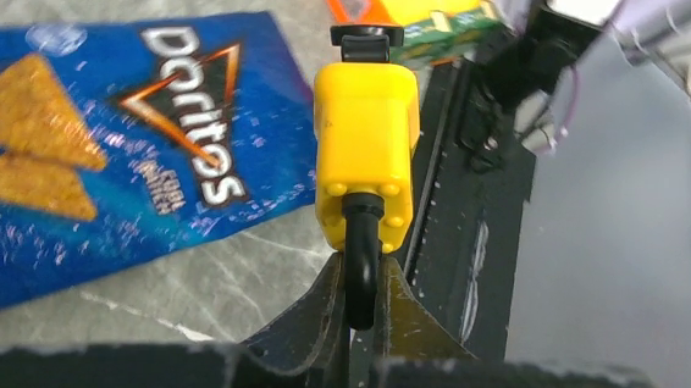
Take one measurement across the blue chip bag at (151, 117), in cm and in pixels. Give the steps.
True size ≈ 16.2 cm
Edge pixels: (146, 22), (159, 255)
Size in the image = √((159 - 146)² + (255 - 22)²) = 233 px
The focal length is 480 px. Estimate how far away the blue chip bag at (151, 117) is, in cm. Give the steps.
Depth = focal length · true size / size in the image = 480 · 16.2 / 233 = 33.4 cm
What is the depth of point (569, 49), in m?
0.438
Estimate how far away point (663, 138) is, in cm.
75.3
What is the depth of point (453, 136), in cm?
50.3
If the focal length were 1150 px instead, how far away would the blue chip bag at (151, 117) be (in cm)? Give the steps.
Depth = focal length · true size / size in the image = 1150 · 16.2 / 233 = 80.0 cm
